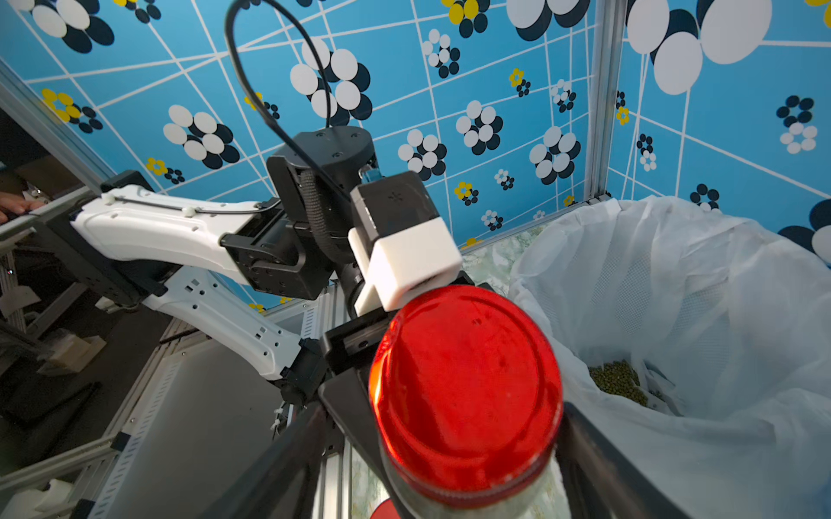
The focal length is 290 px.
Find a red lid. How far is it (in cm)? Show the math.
Location: (468, 395)
Edges: (370, 403), (562, 399)
Apparent size = sqrt((562 - 370)^2 + (403 - 399)^2) = 192 px
Physical size: about 5.3 cm
Depth = focal length * physical size / apparent size = 290 * 5.3 / 192 = 8.0 cm
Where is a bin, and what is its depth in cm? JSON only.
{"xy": [674, 293], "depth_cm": 34.6}
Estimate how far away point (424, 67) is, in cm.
54.6
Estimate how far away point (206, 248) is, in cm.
25.7
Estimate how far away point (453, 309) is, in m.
0.095
